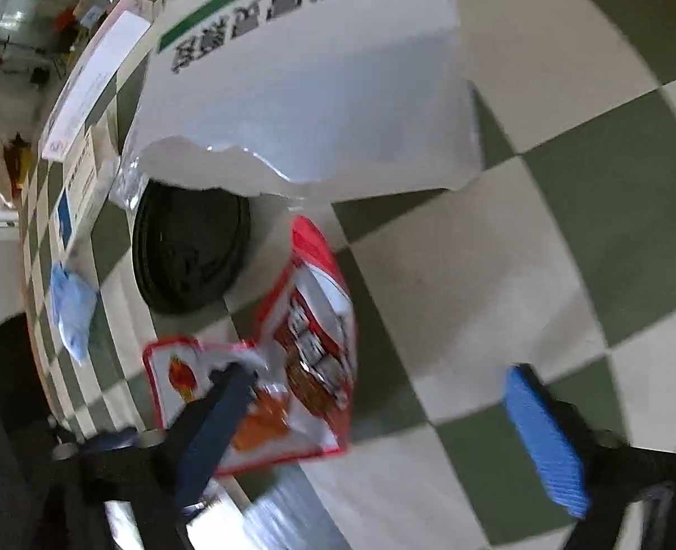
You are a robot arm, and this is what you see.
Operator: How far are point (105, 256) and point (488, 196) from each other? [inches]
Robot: 9.9
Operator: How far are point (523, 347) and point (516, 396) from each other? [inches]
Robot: 0.8
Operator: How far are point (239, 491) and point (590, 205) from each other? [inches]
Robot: 8.5
